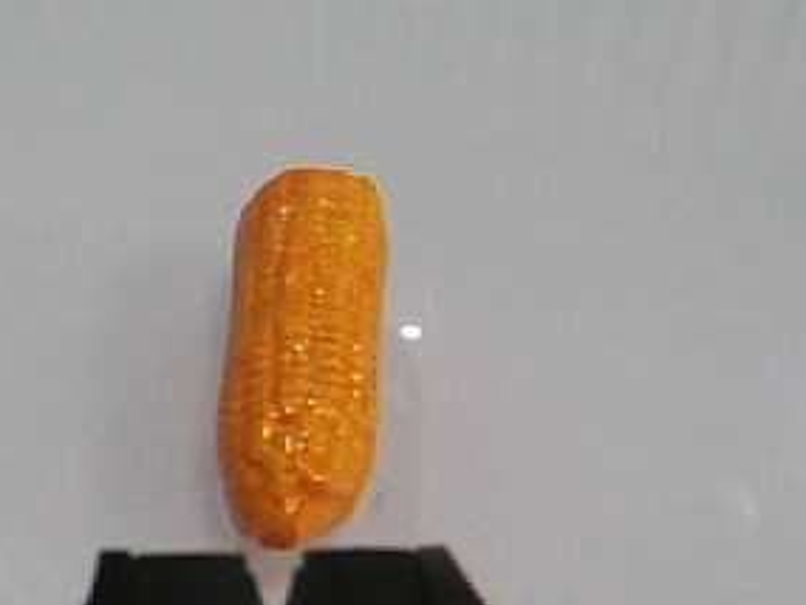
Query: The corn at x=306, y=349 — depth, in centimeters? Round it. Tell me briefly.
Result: The corn at x=306, y=349 lies at roughly 34 cm from the camera.
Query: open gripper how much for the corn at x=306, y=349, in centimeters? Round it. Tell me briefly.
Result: To fit around the corn at x=306, y=349, the fingers should spread 4 cm.
